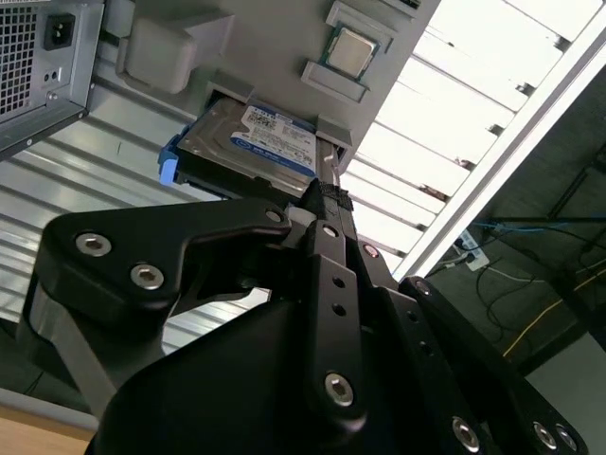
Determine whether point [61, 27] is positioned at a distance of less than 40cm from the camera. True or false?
true
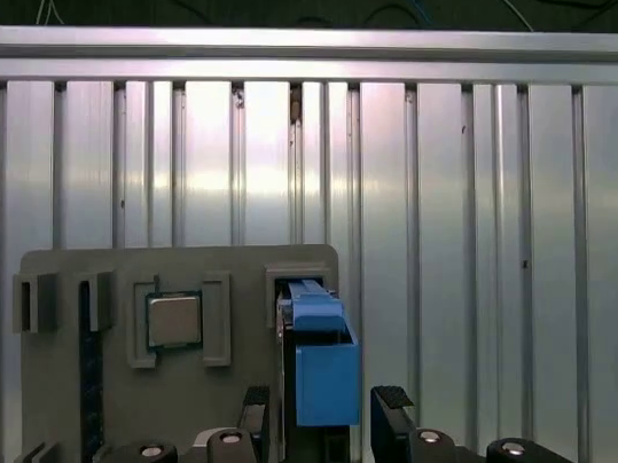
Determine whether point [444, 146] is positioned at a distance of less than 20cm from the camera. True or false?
false
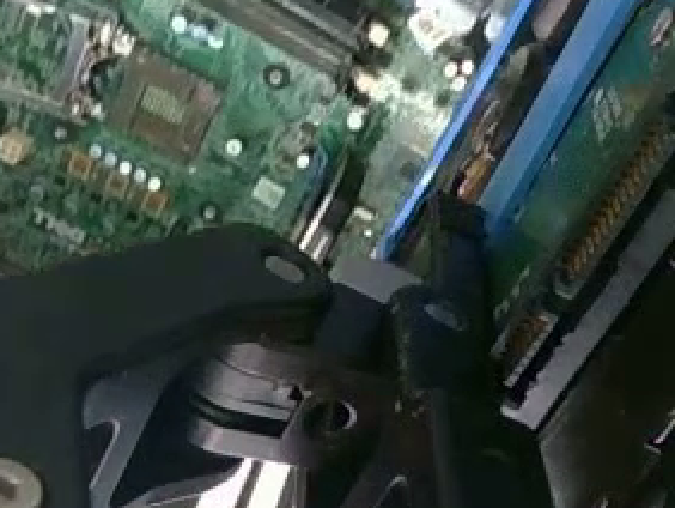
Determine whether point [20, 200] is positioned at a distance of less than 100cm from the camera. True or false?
true
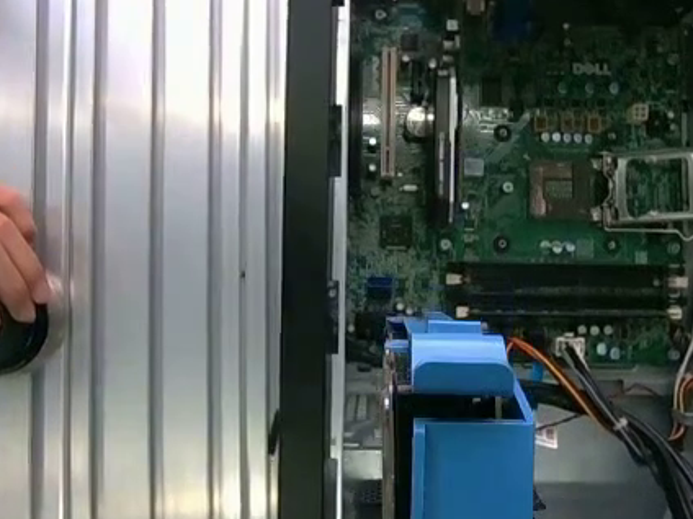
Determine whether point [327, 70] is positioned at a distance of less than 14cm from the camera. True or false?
false
